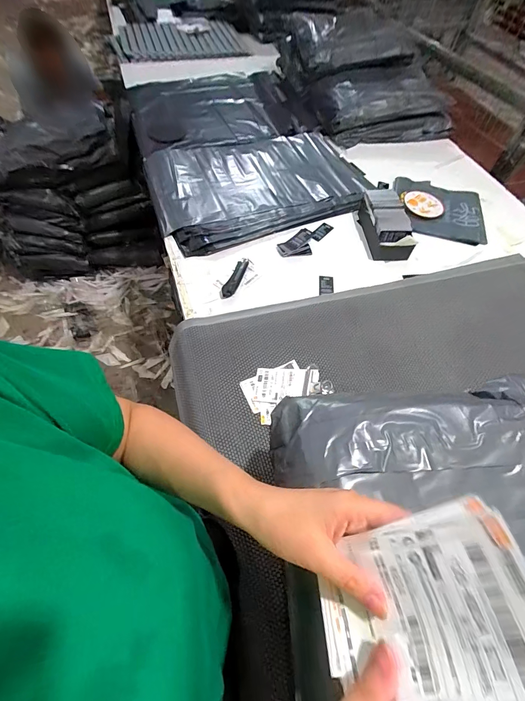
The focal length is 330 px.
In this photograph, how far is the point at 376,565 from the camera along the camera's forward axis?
22.6 cm

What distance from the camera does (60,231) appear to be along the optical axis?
1551 millimetres

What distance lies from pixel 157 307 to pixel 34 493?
1.61 metres

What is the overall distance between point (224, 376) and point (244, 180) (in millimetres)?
643

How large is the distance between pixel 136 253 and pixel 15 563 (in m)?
1.87

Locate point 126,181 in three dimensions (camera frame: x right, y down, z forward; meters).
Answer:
(-0.590, -0.731, 1.441)

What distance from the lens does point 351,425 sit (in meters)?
0.36

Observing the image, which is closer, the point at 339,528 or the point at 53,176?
the point at 339,528

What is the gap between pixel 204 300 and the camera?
843 mm

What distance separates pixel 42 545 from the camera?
0.654ft

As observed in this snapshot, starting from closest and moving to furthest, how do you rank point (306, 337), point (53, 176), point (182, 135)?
point (306, 337), point (182, 135), point (53, 176)

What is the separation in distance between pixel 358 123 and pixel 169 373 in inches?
50.50

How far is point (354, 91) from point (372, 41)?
1.070 feet

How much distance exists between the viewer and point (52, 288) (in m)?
1.72

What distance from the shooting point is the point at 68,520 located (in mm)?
218

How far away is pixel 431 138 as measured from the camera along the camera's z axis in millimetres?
1325

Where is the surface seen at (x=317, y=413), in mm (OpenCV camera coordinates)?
(62, 71, 377)

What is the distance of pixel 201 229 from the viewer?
94.6cm

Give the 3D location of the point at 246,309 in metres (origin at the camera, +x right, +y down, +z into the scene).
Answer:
(-0.040, -0.101, 0.824)

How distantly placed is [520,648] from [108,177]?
1743 mm

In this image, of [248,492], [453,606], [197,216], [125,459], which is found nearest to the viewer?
[453,606]

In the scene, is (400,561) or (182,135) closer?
(400,561)

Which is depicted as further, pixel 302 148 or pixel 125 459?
pixel 302 148
